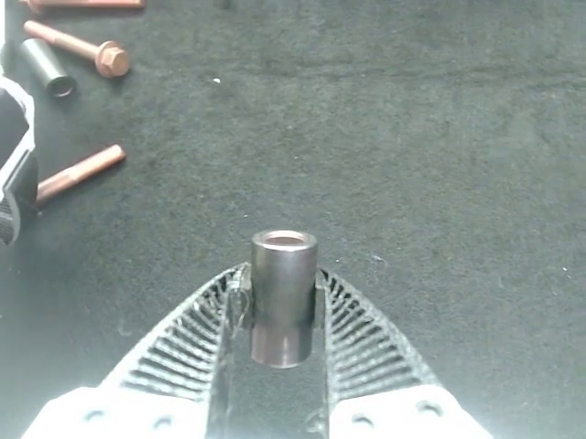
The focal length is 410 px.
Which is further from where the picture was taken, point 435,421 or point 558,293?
point 558,293

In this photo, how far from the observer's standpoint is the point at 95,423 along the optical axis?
0.07 meters

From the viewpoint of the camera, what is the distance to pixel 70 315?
0.23 metres

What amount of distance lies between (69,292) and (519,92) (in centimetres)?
27.6

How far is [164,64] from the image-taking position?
0.875 ft

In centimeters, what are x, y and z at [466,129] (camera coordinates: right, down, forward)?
(9.8, -4.8, 23.0)

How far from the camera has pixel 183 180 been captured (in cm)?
24.5

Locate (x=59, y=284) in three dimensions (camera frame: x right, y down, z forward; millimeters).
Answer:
(-131, 39, 239)

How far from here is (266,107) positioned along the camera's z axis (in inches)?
9.82

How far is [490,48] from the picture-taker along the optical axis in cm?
24.0

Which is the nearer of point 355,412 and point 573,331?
point 355,412

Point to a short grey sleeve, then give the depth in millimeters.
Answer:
(47, 66), 263 millimeters

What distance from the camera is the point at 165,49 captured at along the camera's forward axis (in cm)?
26.9

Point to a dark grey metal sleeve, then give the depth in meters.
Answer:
(283,311), 0.115 meters

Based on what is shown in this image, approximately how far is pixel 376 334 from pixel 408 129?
0.537 ft

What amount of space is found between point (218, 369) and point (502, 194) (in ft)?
0.61

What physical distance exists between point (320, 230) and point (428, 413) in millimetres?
154

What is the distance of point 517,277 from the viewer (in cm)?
20.9

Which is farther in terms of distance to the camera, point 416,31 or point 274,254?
point 416,31
